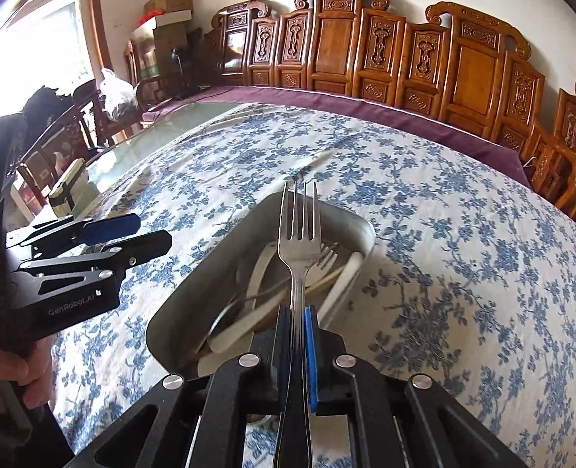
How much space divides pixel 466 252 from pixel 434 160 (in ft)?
0.767

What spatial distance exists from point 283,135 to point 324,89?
87.8 centimetres

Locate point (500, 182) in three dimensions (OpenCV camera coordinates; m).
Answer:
(0.441, -0.119, 0.362)

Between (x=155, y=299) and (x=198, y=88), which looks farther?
(x=198, y=88)

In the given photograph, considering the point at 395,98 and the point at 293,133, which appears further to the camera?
the point at 395,98

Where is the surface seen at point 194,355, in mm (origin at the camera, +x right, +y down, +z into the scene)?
(-87, 109, 194)

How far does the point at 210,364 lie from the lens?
0.173 metres

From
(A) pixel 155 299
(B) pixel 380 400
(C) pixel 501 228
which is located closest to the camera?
(B) pixel 380 400

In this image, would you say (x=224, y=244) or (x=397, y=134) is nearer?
(x=224, y=244)

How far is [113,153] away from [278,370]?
2.648 ft

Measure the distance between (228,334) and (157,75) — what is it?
1827 millimetres

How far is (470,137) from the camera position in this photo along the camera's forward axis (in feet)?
2.458

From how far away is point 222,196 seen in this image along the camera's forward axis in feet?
1.157

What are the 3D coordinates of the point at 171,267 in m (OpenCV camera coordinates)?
(-0.142, 0.038, 0.272)

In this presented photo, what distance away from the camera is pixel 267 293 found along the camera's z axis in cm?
21.6

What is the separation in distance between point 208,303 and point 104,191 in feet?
1.341

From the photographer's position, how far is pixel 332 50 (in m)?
0.989

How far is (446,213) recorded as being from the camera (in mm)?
303

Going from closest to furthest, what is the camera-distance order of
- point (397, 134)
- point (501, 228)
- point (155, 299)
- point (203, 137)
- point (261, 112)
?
point (155, 299) → point (501, 228) → point (397, 134) → point (203, 137) → point (261, 112)

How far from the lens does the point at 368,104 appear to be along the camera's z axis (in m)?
0.955

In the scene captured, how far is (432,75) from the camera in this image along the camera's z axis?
787mm

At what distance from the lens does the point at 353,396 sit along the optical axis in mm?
60

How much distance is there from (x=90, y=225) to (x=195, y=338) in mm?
143
